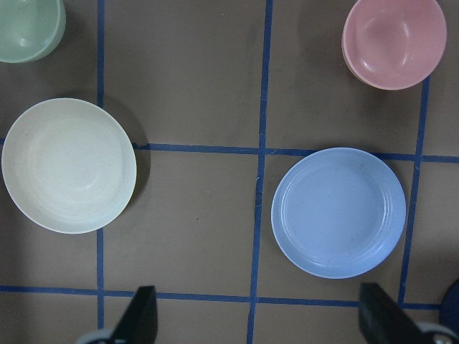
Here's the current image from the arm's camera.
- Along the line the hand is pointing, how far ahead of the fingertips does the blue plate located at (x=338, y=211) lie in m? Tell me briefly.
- About 0.356m along the axis.
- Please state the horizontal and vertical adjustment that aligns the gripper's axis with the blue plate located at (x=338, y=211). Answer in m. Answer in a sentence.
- Move 0.154m right and 0.042m down.
